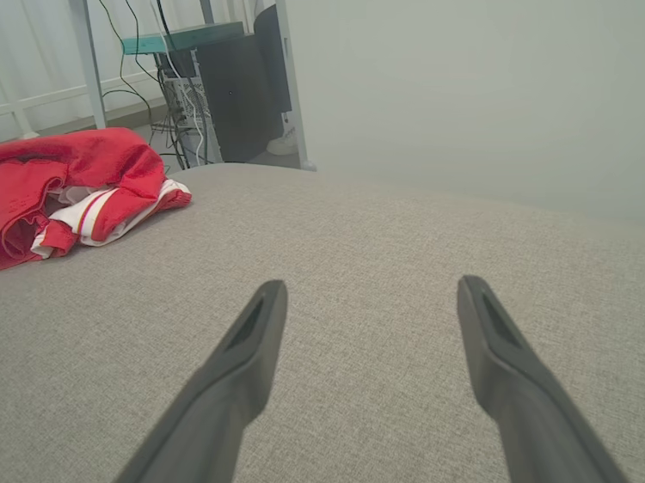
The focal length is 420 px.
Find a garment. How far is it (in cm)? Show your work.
Position in the image: (62, 190)
Opposite edges: (57, 136), (86, 244)
Span in pixels = sqrt((86 - 57)**2 + (244 - 136)**2) = 112 px
Real span ~ 11.7 cm
Distance = focal length * real span / span in pixels = 420 * 11.7 / 112 = 43.9 cm
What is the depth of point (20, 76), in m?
2.087
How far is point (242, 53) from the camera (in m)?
1.648
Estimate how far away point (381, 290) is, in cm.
32.0
